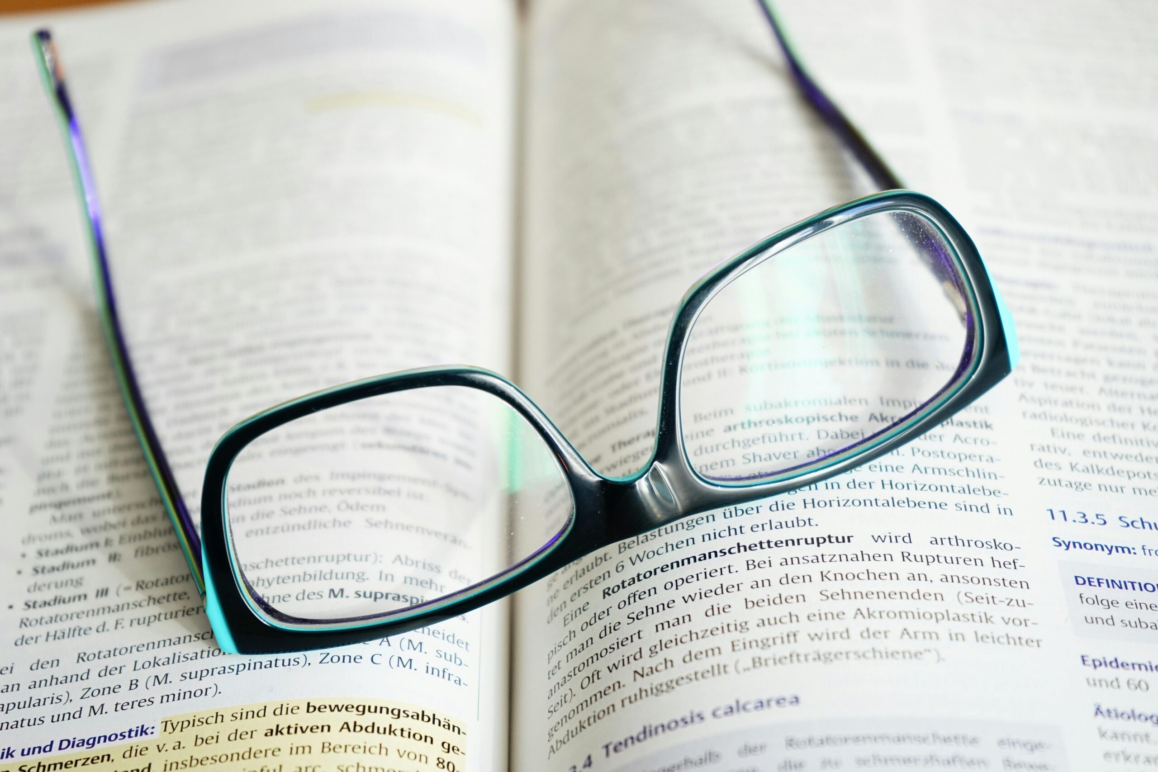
Question: how far is it the eyeglass temple arm seen at column 111, row 308 to the eyeglass rim seen at column 590, row 485
Give it in centimetres.
Answer: 10.4

Question: Is it the eyeglass rim seen at column 590, row 485 or the eyeglass temple arm seen at column 111, row 308 that's closer to the camera?
Answer: eyeglass rim

Question: How long is the eyeglass lens seen at column 393, row 501 at its longest point (centimetres)?
Answer: 5.3

Question: What would the eyeglass rim seen at column 590, row 485 measure tip to tip (centimetres)?
Answer: 12.4

